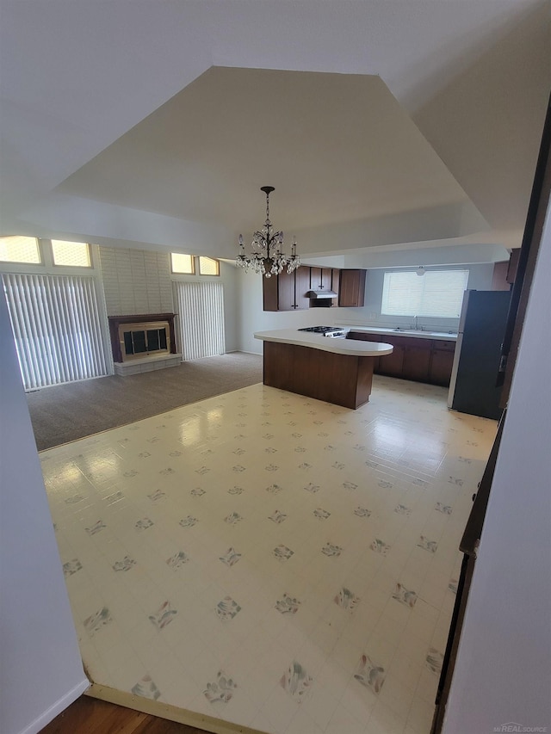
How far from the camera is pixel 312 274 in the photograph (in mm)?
5602

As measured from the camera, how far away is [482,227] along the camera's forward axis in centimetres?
285

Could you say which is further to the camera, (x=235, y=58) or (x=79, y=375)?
(x=79, y=375)

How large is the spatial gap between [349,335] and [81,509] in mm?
5280

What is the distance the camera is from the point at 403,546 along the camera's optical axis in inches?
74.7

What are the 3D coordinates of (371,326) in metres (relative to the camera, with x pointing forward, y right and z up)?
(6.38, 2.06, 0.87)

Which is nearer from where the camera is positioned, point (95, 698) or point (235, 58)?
point (235, 58)

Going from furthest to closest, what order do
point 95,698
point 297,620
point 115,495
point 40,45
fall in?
point 115,495 > point 297,620 > point 95,698 > point 40,45

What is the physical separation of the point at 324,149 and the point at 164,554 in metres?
2.93

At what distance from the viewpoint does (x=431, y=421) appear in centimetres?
384

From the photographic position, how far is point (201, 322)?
24.3 ft

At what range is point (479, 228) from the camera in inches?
114

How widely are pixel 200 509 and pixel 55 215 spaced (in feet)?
11.1

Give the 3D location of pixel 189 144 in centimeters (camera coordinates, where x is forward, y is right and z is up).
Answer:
(210, -60, 157)

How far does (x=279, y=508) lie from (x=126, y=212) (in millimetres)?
3835

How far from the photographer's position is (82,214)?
11.1 feet

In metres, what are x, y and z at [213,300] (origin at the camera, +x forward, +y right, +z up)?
(7.59, -1.59, 1.69)

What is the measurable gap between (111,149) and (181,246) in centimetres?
213

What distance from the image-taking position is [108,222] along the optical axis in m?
3.59

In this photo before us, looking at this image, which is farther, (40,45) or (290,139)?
(290,139)

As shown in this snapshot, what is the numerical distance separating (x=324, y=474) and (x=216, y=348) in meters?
5.75

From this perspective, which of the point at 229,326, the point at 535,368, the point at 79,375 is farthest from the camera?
the point at 229,326

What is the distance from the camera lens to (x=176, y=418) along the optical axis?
3.91 m
